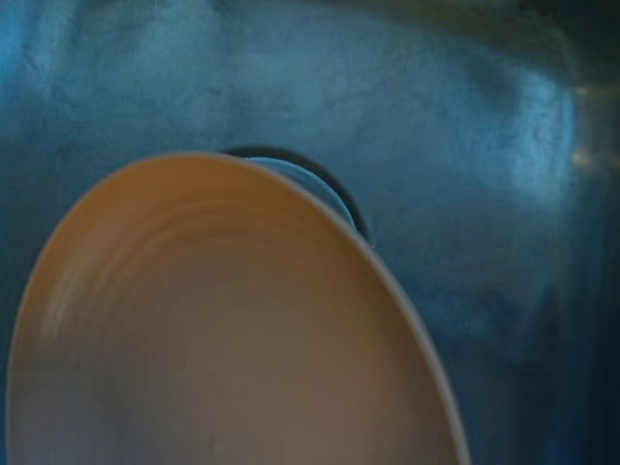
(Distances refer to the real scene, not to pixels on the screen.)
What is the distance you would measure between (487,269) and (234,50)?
0.638 ft

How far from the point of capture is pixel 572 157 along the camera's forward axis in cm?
33.3

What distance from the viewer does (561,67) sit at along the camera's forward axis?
334 mm

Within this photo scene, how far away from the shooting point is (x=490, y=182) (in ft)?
1.089

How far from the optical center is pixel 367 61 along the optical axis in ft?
1.108

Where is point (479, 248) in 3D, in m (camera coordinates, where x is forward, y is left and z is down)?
(0.330, -0.091, 0.007)

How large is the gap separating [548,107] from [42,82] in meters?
0.298

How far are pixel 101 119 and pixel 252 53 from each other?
3.87 inches

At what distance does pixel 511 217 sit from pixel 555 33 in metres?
0.108

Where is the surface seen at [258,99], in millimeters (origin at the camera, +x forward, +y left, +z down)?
(342, 35, -80)

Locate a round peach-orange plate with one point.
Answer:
(223, 329)

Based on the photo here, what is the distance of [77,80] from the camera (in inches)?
13.81

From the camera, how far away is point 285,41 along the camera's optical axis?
34.1 cm

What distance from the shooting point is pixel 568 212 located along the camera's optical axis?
13.06 inches

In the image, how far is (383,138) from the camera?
33.5cm
